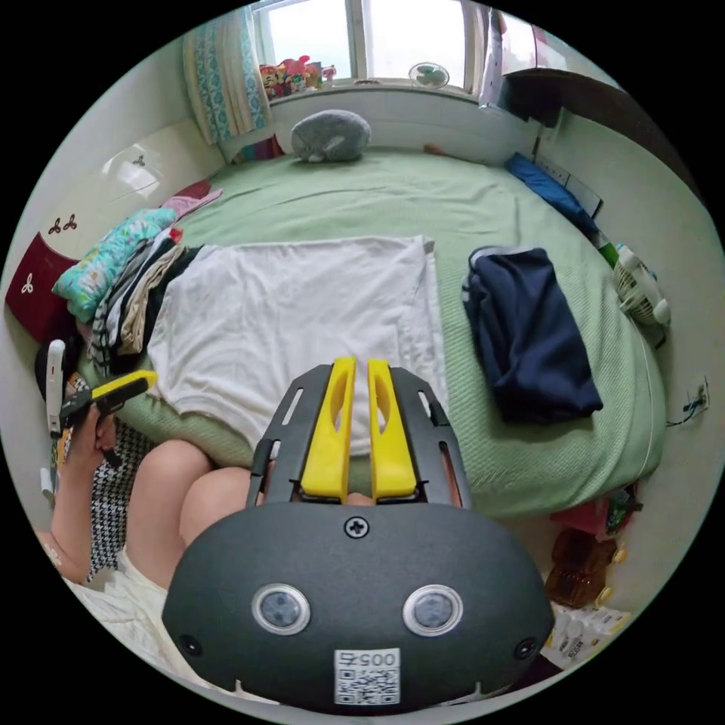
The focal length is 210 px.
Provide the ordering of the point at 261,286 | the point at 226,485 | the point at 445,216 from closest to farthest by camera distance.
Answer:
the point at 226,485, the point at 261,286, the point at 445,216

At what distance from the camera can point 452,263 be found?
0.334 metres

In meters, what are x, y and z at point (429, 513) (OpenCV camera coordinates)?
(0.017, 0.039, 0.047)

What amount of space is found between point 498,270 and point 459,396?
7.78 inches

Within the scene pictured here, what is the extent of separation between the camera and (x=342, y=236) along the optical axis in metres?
0.395

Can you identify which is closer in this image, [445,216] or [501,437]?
[501,437]

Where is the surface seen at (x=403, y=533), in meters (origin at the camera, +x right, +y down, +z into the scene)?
(0.010, 0.042, 0.043)

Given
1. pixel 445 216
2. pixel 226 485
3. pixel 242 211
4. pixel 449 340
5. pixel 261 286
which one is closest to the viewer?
pixel 226 485

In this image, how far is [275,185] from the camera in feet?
2.035

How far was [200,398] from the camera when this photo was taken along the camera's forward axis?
266mm

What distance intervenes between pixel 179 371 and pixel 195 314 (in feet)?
0.380

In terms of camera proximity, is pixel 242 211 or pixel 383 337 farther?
pixel 242 211

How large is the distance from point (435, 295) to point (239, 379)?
316 mm

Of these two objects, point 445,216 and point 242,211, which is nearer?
point 445,216

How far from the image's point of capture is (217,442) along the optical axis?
0.253 m

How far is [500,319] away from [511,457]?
17.5 centimetres

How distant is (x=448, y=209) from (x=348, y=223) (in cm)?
27.1

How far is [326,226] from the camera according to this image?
0.415 m

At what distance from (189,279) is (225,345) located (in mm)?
215

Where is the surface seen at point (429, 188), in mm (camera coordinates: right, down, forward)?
(212, -581, 527)

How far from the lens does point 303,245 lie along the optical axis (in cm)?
38.7

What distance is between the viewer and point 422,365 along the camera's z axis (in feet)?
0.823

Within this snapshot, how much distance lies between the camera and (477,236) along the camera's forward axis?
375 millimetres
